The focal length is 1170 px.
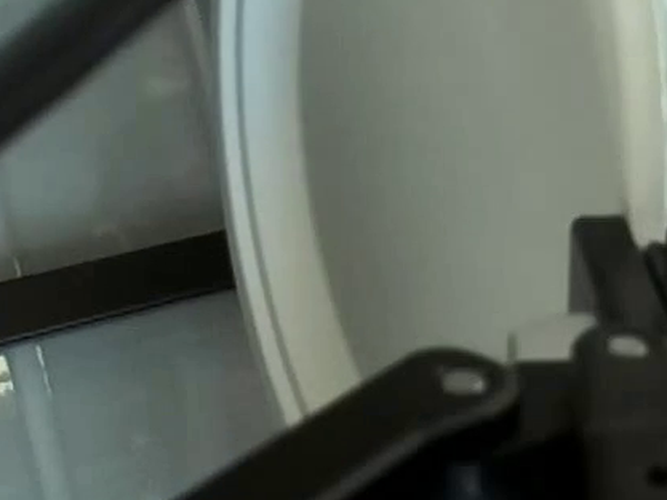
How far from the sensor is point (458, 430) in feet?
0.37

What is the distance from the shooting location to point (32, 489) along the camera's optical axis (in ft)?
1.65

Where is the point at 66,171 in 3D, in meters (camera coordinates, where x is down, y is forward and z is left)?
(-0.035, 0.527, 0.117)

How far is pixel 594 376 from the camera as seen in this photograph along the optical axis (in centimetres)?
12.1

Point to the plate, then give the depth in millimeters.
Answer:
(450, 19), 223 millimeters

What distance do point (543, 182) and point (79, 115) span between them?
36.2 centimetres

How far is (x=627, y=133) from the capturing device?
0.17m

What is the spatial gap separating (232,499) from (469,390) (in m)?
0.03

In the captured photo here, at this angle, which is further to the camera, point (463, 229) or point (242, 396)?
point (242, 396)

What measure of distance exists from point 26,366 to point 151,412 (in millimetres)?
55

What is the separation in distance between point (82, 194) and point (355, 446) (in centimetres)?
43.4

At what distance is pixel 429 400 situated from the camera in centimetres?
11.7

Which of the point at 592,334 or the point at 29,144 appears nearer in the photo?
the point at 592,334

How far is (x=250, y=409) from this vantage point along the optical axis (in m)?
0.52

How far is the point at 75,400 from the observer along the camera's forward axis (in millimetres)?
511

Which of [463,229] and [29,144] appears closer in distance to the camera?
[463,229]

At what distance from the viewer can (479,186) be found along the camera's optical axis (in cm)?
22.3

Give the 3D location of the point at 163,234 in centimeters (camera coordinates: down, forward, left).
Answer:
(-0.8, 53.0, 7.5)
